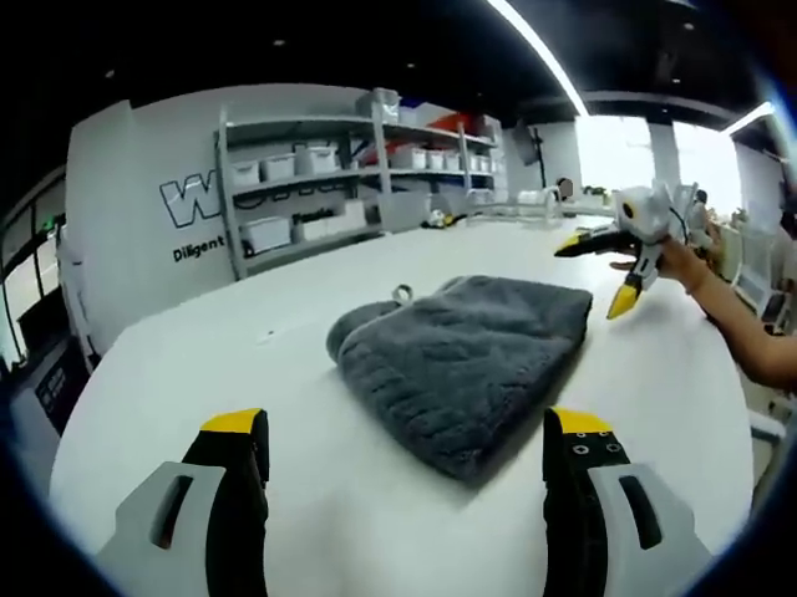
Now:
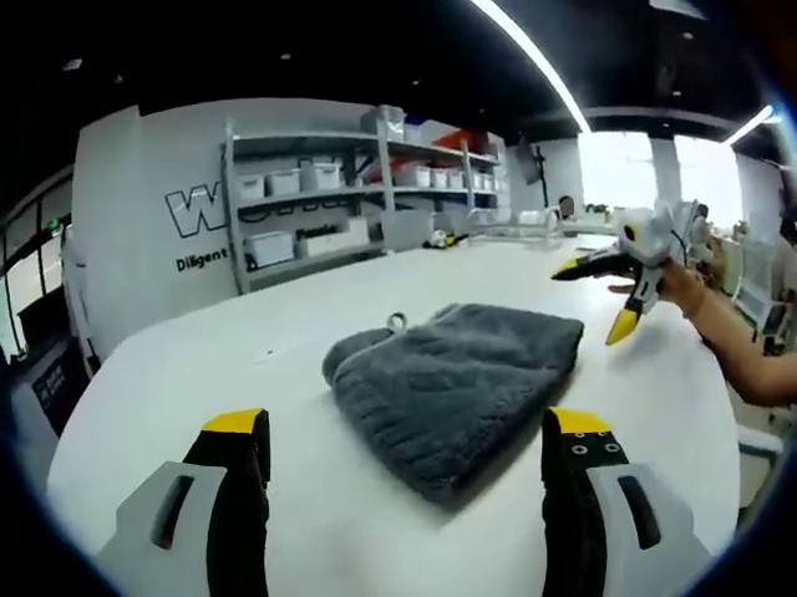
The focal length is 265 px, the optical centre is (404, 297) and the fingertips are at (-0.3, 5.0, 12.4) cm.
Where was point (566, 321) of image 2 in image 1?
[576, 292]
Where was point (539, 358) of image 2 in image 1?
[550, 329]
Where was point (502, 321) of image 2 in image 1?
[511, 292]
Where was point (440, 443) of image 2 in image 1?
[462, 413]
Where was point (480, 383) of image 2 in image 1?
[494, 353]
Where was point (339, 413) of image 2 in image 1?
[347, 389]
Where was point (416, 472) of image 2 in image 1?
[435, 446]
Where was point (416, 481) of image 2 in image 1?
[435, 457]
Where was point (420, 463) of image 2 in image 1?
[440, 436]
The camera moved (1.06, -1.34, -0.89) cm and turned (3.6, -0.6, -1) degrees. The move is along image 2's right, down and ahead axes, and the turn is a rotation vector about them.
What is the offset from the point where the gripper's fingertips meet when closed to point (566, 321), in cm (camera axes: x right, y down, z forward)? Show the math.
In image 1: (576, 292)
Lens distortion: too large to triangulate
Estimated depth ≈ 25.3 cm
Right of the camera ≈ 18.0 cm
Down from the camera ≈ 2.7 cm
From the fingertips = (right, down, depth) − fingertips = (18.0, 2.7, 25.3) − (-0.3, 5.0, 12.4) = (18.3, -2.3, 12.9) cm
Between the fingers? no
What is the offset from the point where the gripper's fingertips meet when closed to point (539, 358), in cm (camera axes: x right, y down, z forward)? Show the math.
In image 1: (550, 329)
Lens distortion: too large to triangulate
Estimated depth ≈ 22.1 cm
Right of the camera ≈ 12.7 cm
Down from the camera ≈ 5.8 cm
From the fingertips = (right, down, depth) − fingertips = (12.7, 5.8, 22.1) − (-0.3, 5.0, 12.4) = (13.0, 0.8, 9.7) cm
Between the fingers? no
